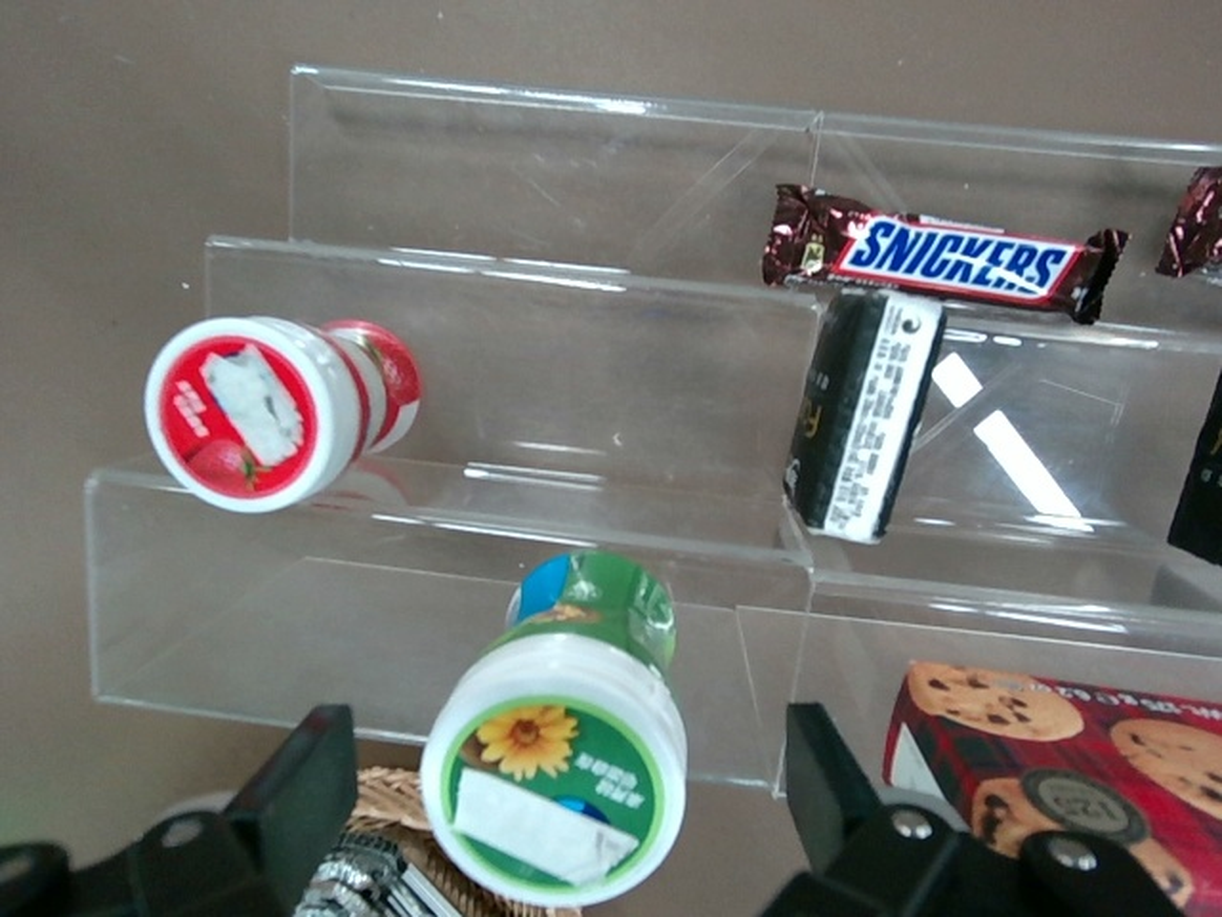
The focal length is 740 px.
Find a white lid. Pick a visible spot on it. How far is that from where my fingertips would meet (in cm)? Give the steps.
Where the fingertips would meet: at (573, 712), depth ≈ 15.5 cm
White lid: at (554, 768), depth ≈ 14.5 cm
Ahead = object depth − fingertip depth = 14.5 − 15.5 = -1.0 cm
Right of the fingertips ≈ -0.3 cm
Down from the fingertips ≈ 0.8 cm
Distance = √(ahead² + right² + down²) = √((-1.0)² + (-0.3)² + 0.8²) = 1.3 cm
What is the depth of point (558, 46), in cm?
33.7
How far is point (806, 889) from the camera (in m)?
0.08
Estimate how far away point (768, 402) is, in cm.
35.9
